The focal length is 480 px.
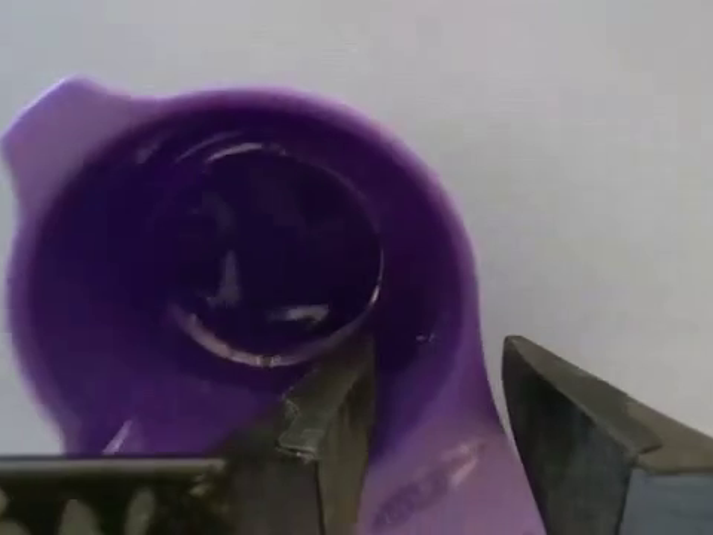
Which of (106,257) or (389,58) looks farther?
(389,58)

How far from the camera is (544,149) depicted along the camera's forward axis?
0.451ft

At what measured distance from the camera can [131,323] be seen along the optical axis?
0.395 feet

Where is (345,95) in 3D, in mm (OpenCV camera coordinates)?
(-3, -50, 142)

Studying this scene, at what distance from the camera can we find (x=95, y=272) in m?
0.117

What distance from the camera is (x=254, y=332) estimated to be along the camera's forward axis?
0.439 feet

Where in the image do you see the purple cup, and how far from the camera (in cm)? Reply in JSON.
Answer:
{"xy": [236, 283], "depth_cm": 13.3}

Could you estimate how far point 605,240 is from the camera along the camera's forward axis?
5.37 inches

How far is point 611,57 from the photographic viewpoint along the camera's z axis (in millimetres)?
136

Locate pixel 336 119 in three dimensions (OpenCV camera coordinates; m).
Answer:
(-0.006, -0.043, 0.142)

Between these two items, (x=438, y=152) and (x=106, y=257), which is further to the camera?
(x=438, y=152)

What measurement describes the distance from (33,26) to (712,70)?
20.0cm

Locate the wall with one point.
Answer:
(430,388)

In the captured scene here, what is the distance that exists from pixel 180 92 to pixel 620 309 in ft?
0.472

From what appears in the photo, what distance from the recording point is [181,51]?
0.475 feet

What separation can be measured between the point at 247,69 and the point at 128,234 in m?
0.059

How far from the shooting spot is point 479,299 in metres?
0.139
